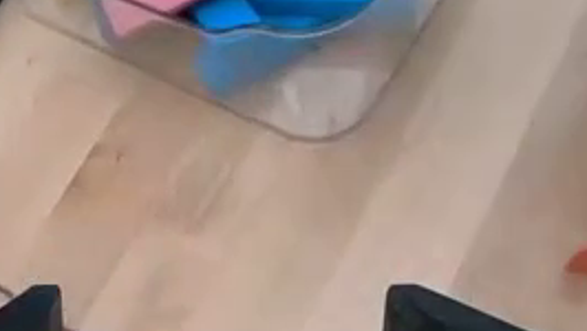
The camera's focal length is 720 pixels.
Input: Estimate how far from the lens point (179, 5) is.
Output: 35.3 centimetres
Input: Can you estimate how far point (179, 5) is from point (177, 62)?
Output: 3.3 centimetres
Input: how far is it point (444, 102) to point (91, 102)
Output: 18.2 centimetres
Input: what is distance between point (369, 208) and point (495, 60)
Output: 9.6 centimetres
